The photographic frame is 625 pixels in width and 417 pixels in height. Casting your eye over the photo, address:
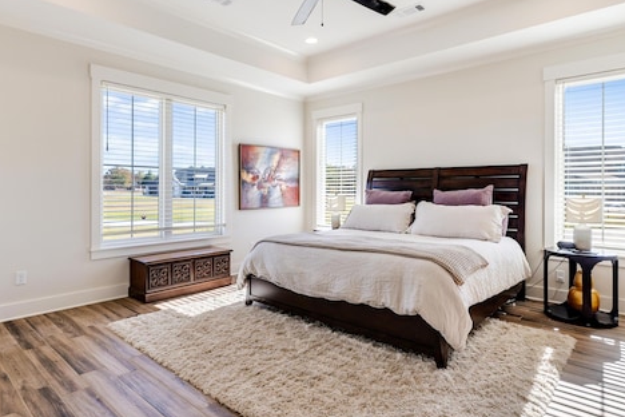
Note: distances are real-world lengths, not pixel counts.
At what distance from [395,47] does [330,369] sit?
146 inches

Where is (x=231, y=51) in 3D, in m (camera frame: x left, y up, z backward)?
(0.96, 1.86, -4.57)

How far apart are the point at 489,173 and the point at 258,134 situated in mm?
3182

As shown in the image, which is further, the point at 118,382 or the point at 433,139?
the point at 433,139

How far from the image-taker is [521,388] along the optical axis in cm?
231

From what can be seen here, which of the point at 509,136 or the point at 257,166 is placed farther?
the point at 257,166

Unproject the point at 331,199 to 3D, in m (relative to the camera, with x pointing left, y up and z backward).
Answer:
(-0.27, 0.12, -5.49)

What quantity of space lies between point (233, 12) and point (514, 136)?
3.35 metres

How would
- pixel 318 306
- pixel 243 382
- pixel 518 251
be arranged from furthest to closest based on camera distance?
pixel 518 251 > pixel 318 306 > pixel 243 382

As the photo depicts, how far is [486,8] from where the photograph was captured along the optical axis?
3907 millimetres

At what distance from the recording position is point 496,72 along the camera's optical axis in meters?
4.47

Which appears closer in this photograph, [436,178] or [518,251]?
[518,251]

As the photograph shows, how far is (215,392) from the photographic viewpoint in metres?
2.28

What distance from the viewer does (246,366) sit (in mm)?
2585

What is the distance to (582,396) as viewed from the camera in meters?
2.26

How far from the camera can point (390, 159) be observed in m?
5.41

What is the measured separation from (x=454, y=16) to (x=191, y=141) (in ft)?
11.1

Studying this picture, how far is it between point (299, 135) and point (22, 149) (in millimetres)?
3802

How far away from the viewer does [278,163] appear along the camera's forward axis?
5.97 m

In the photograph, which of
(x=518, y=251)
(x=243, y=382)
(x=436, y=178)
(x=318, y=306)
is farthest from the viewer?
(x=436, y=178)

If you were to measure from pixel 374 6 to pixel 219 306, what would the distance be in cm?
313

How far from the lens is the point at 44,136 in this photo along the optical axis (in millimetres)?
3714

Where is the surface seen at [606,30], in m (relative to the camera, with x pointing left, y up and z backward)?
(-2.81, 1.70, -3.72)
